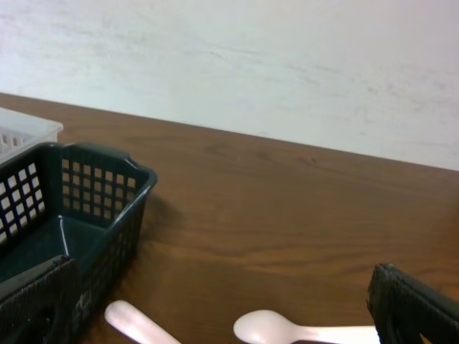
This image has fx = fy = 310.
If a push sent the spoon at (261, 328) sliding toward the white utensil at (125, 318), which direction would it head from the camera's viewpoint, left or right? Left
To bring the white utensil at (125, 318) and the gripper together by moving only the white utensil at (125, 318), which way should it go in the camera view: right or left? Right
